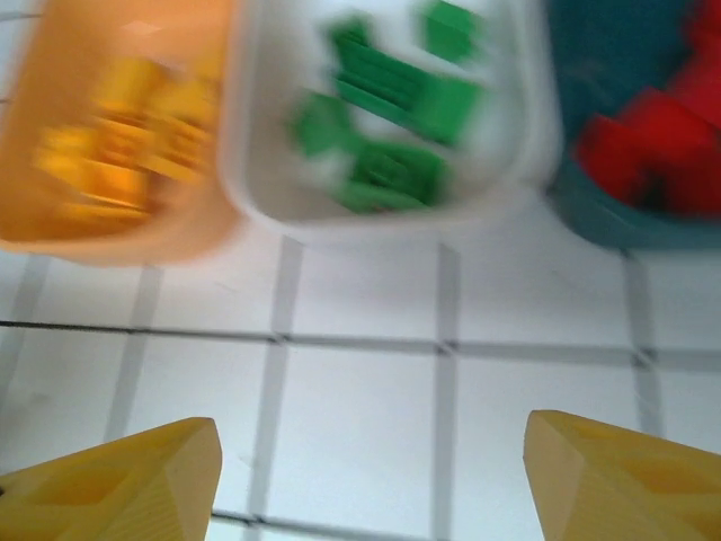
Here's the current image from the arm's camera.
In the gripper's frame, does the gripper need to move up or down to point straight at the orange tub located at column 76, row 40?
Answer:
Up.
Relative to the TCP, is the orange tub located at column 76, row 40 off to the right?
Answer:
No.
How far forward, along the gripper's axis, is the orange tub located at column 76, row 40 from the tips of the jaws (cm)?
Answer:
31.4 centimetres.
